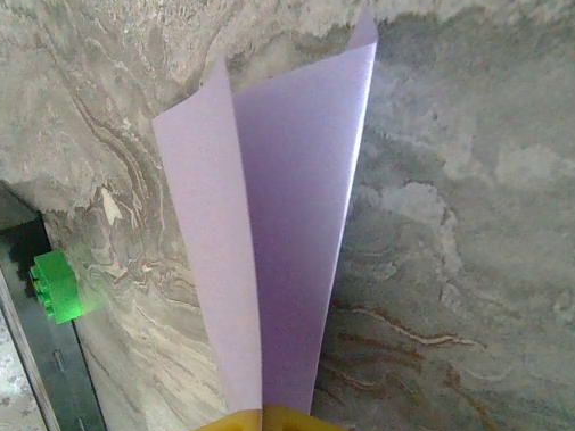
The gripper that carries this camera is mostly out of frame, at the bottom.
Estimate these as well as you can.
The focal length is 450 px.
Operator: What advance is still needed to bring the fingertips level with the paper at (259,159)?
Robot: 2.8 cm.
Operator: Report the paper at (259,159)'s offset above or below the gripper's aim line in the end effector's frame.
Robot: Up: 5.1 cm.
